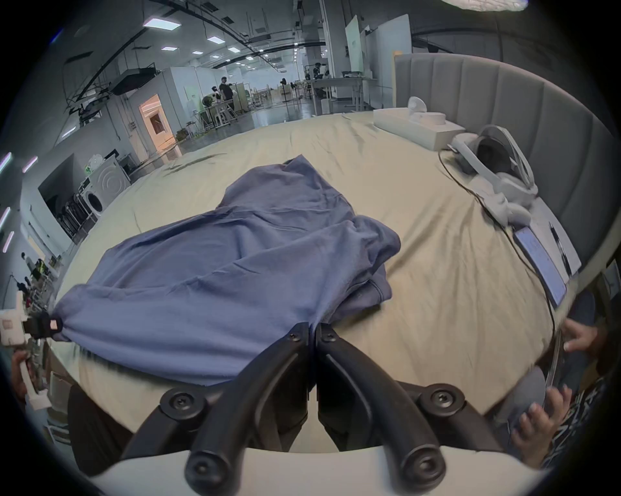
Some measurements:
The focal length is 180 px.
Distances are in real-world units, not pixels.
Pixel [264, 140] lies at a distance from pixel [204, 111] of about 648.4 cm.
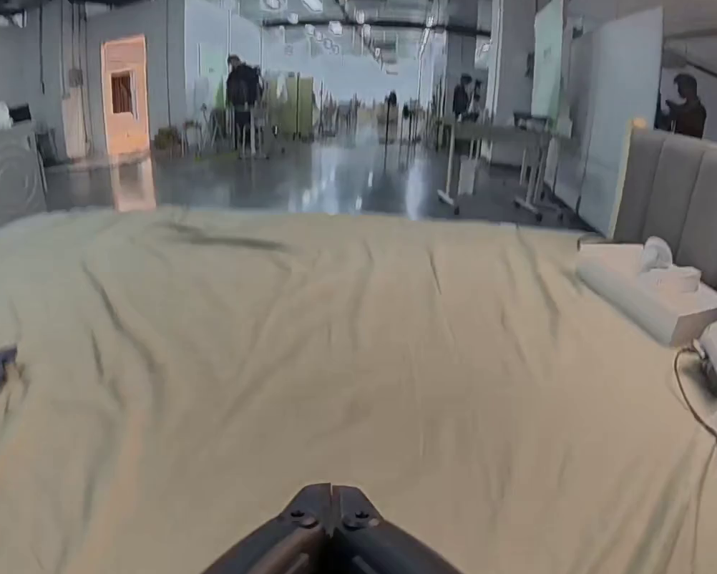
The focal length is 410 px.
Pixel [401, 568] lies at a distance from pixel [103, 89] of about 842.2 cm.
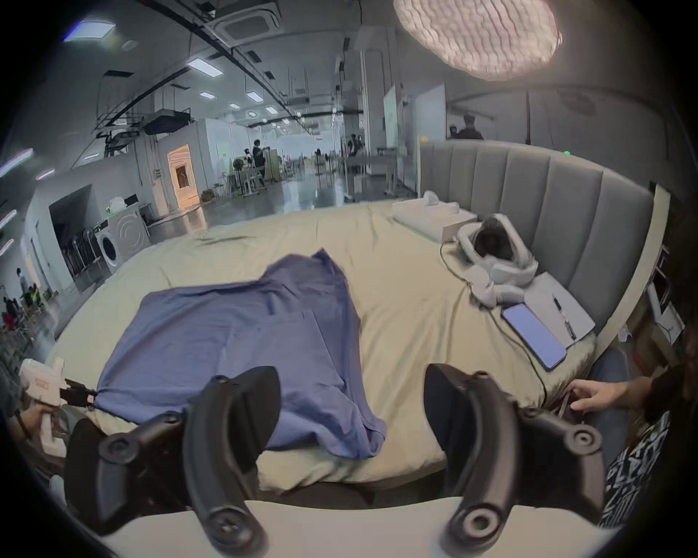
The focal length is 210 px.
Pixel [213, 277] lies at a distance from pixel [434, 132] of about 311.3 cm.
